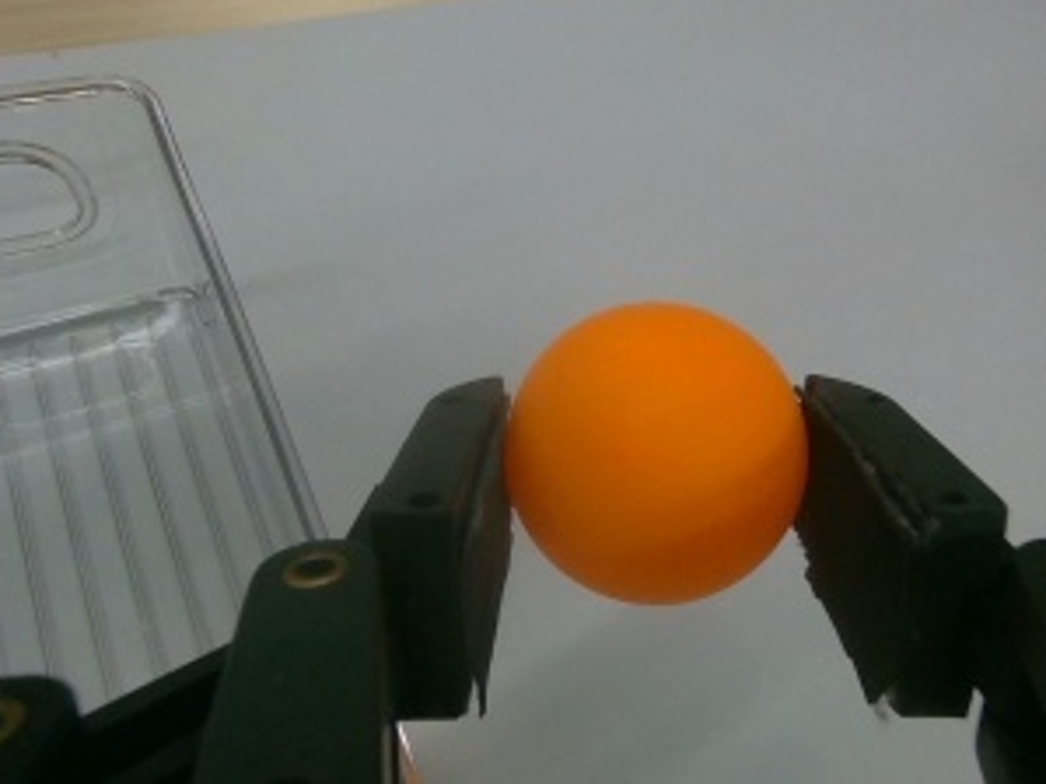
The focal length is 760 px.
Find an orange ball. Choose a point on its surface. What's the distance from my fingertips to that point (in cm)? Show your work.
Where the fingertips would meet: pixel (650, 435), depth ≈ 11.2 cm
Orange ball: pixel (655, 442), depth ≈ 8.3 cm
Forward = object depth - fingertip depth = 8.3 - 11.2 = -2.9 cm
Right of the fingertips ≈ -0.2 cm
Down from the fingertips ≈ -0.1 cm
Straight-line distance = √(forward² + right² + down²) = √((-2.9)² + (-0.2)² + (-0.1)²) = 2.9 cm
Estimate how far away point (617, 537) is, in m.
0.085
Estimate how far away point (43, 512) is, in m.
0.187
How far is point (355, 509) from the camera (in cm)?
20.3
